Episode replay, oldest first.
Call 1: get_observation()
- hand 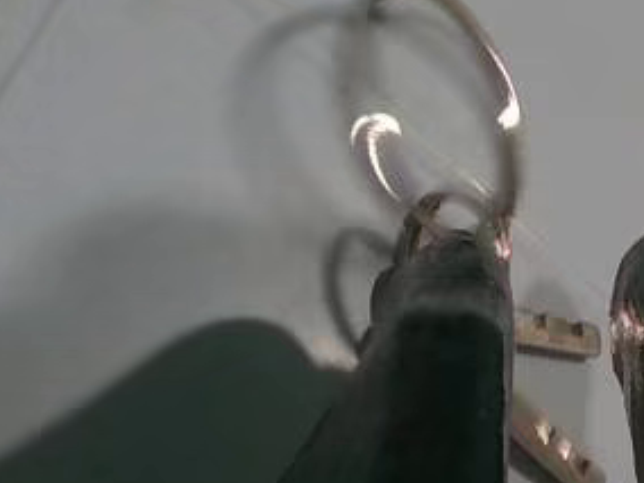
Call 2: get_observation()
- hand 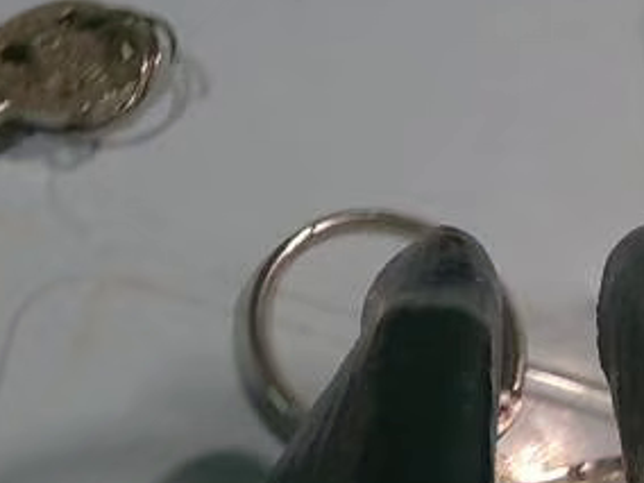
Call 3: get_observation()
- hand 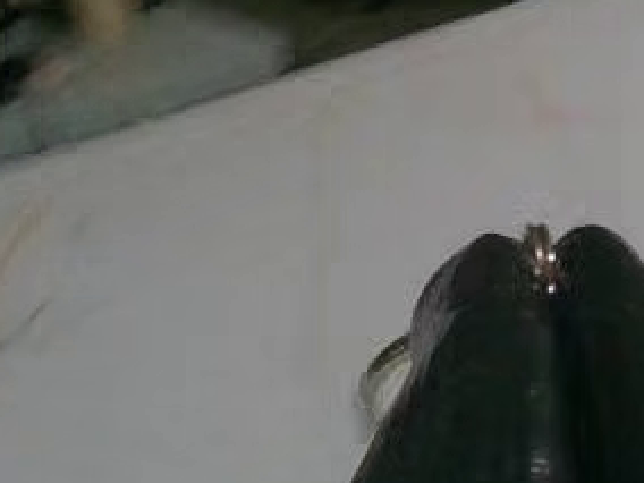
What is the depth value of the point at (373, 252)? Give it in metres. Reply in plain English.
0.323 meters.
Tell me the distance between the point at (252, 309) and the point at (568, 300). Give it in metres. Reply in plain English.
Approximately 0.222 meters.
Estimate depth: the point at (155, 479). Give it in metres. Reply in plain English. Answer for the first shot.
Looks like 0.103 meters.
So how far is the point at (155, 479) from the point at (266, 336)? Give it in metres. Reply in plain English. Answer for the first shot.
roughly 0.022 meters
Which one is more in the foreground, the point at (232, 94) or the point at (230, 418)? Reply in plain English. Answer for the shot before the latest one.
Closer: the point at (230, 418)
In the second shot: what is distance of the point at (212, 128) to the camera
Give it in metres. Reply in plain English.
The point at (212, 128) sits about 0.146 meters away.
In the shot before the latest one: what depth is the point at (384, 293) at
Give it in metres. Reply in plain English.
Roughly 0.088 meters.
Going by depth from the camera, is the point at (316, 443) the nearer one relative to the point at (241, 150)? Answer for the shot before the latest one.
Yes.
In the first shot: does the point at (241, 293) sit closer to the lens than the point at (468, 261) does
No.
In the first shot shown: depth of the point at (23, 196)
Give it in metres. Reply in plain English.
Maybe 0.107 meters.
